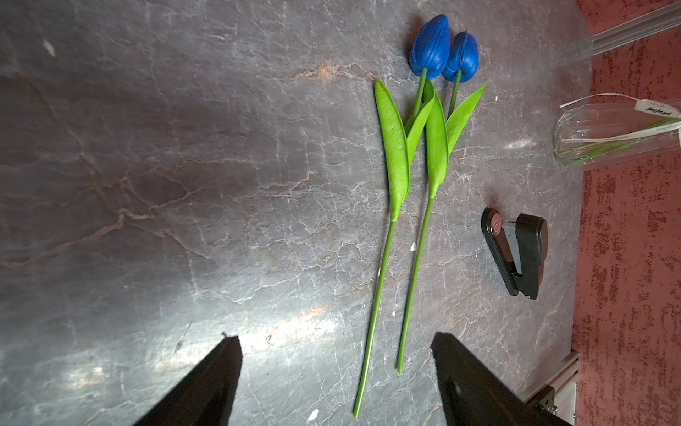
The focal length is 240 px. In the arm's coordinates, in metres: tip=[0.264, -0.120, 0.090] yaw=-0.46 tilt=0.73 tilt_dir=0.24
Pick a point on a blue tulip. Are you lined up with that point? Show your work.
Blue tulip: at (429, 54)
Going straight down, the gripper lands at: (271, 288)
Gap right in the image ≈ 0.132 m
Gap up in the image ≈ 0.175 m
Image right, in the arm's axes = (cos(yaw), sin(yaw)) = (cos(-0.46), sin(-0.46)) = (0.896, -0.444)
Image up, in the arm's axes = (-sin(yaw), cos(yaw)) = (0.444, 0.896)
Move = gap right * image right + gap up * image up = 0.132 * (0.896, -0.444) + 0.175 * (0.444, 0.896) = (0.196, 0.098) m
Goal = tip + move = (0.264, -0.120) + (0.196, 0.098) = (0.460, -0.022) m
Distance to move = sqrt(0.196^2 + 0.098^2) = 0.219 m
Lined up (within 0.02 m)? 0.219 >= 0.02, so no
